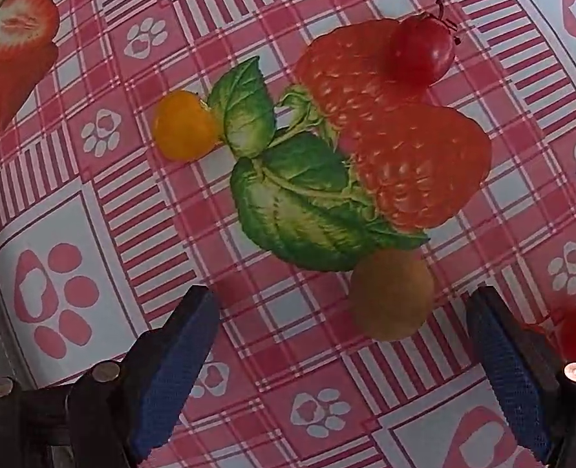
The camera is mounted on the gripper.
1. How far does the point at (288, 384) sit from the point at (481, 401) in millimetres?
63
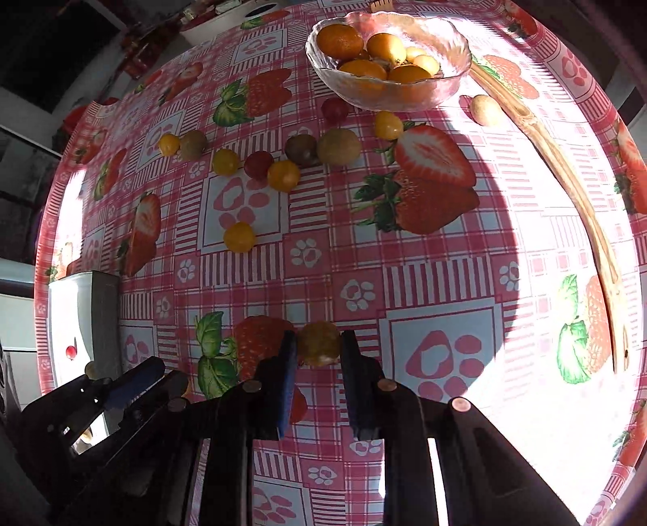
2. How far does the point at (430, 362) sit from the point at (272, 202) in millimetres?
141
